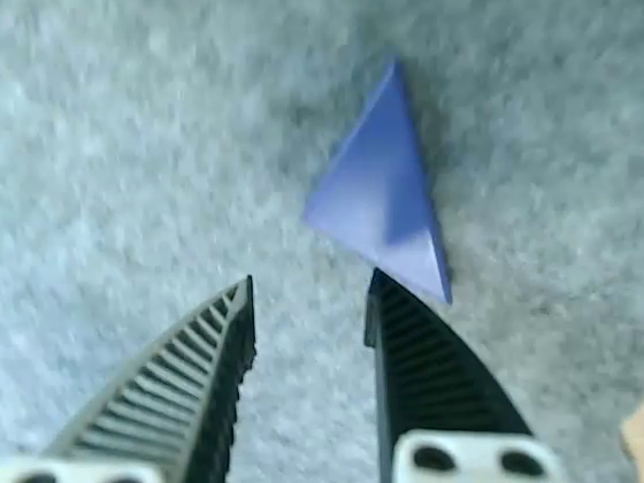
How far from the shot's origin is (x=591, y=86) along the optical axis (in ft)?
0.43

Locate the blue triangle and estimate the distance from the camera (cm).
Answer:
(383, 189), 14.7 cm

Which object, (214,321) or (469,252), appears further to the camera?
(469,252)

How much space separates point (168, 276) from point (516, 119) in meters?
0.12

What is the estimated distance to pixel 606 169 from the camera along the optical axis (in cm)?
13.9

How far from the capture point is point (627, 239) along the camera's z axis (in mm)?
145

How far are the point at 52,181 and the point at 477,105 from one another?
144mm

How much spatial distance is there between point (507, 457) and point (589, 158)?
9.1 cm

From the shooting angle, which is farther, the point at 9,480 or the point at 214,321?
the point at 214,321

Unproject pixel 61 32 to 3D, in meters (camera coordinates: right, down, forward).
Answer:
(-0.083, -0.066, 0.161)

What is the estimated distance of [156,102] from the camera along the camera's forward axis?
0.16m

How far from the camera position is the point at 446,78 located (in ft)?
0.45

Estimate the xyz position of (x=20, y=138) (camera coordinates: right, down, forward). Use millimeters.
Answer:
(-106, -36, 178)

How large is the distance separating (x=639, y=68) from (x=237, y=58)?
0.10 m

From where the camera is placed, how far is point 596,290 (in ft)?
0.49

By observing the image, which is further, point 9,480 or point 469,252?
point 469,252

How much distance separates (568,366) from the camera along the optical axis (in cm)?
16.1

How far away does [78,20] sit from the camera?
0.518 feet
